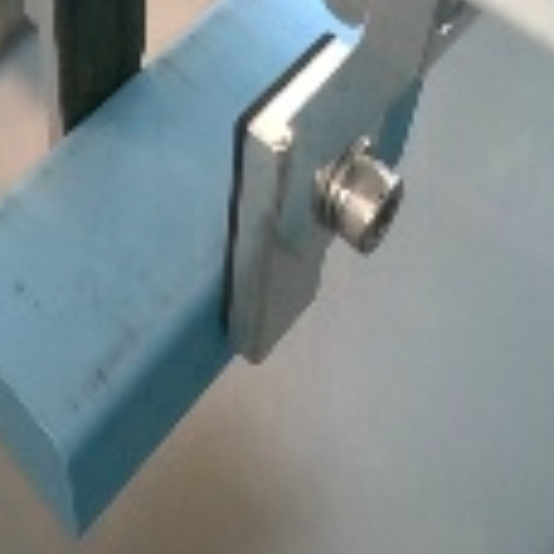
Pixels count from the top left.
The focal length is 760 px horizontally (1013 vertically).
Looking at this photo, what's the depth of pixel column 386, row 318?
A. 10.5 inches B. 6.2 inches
A.
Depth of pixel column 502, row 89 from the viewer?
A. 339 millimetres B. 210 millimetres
A.
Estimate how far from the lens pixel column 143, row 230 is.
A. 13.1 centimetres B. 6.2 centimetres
A.
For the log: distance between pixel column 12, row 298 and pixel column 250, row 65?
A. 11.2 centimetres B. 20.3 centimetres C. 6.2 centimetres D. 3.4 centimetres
C.
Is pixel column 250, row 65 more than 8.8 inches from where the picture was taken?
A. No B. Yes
A.
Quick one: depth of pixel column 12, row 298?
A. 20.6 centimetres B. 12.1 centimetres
B.
